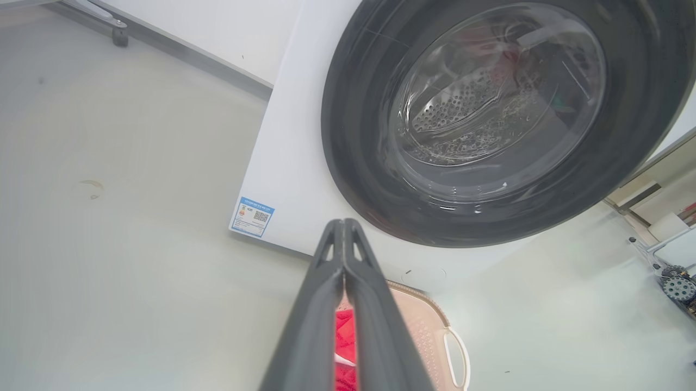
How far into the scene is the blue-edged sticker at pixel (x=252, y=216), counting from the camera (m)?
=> 0.556
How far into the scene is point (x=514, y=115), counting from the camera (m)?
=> 0.399
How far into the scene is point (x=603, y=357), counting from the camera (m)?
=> 1.037
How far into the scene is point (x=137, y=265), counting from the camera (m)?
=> 0.476
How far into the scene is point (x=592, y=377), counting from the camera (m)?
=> 0.913
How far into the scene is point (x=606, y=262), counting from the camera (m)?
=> 1.859
